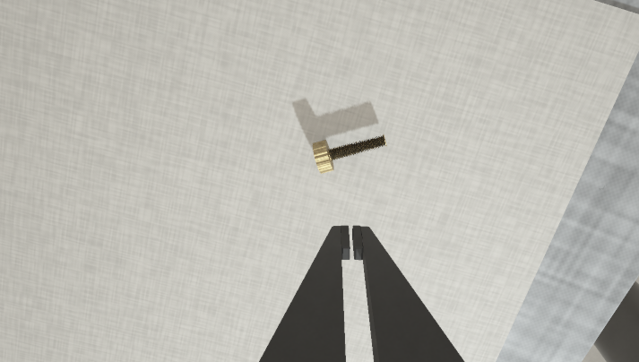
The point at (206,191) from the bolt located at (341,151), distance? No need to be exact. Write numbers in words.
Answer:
seven centimetres
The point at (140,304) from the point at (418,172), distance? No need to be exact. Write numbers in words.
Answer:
sixteen centimetres
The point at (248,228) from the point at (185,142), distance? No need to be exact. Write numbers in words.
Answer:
five centimetres
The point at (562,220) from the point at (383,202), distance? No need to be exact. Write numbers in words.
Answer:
nine centimetres
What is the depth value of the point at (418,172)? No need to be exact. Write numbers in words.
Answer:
twenty-four centimetres
